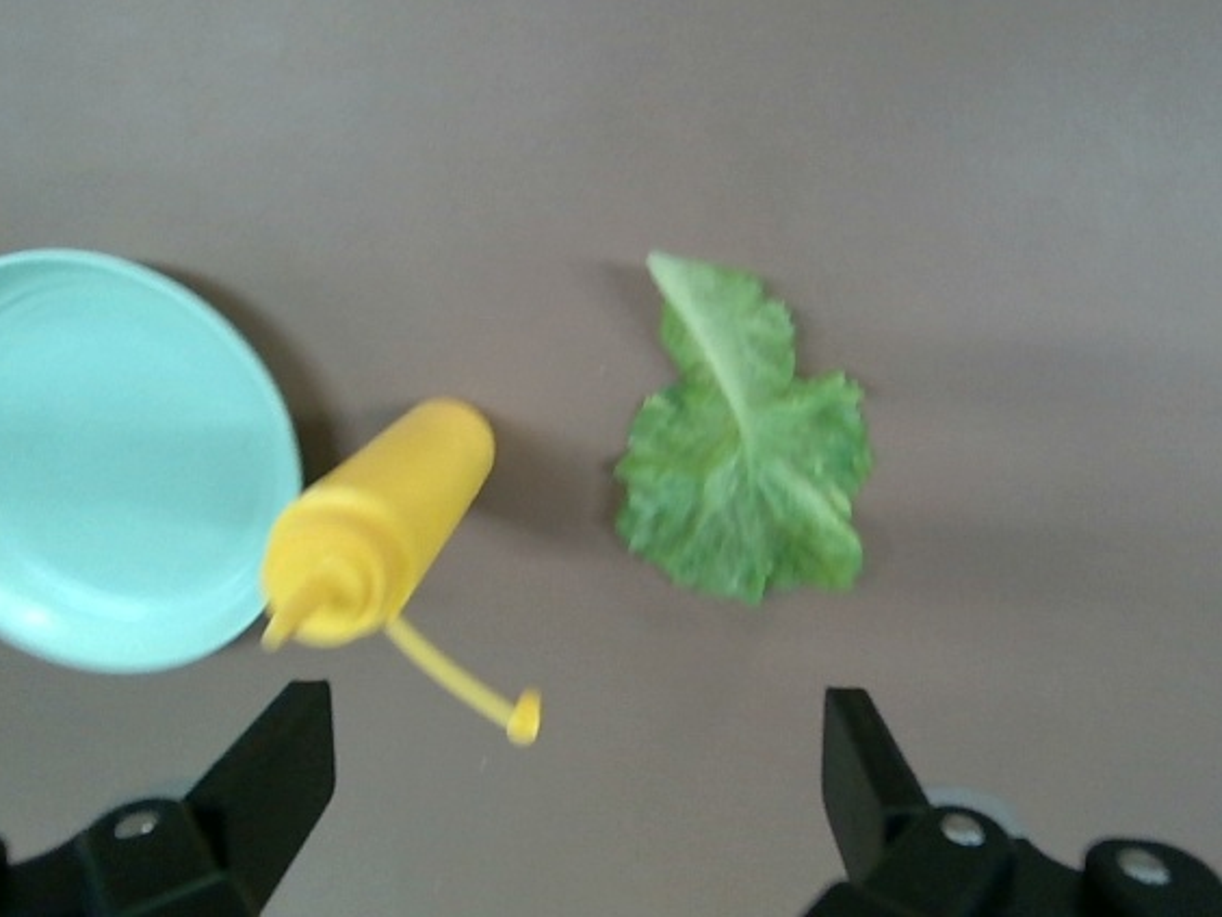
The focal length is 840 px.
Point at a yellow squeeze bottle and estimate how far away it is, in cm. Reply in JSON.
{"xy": [354, 547], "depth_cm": 24.8}
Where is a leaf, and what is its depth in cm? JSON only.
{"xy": [744, 467], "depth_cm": 36.7}
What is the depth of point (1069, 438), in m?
0.378
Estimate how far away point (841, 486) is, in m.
0.386
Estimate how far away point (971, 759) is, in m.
0.419
